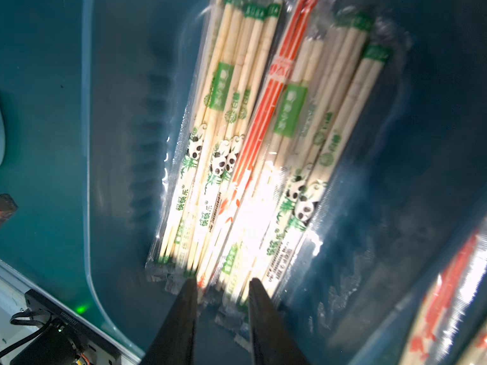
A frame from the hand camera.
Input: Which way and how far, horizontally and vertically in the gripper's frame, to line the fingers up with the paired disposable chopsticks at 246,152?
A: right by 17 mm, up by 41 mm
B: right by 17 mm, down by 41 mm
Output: A
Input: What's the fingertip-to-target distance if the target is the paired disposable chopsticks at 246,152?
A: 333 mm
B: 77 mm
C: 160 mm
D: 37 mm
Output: B
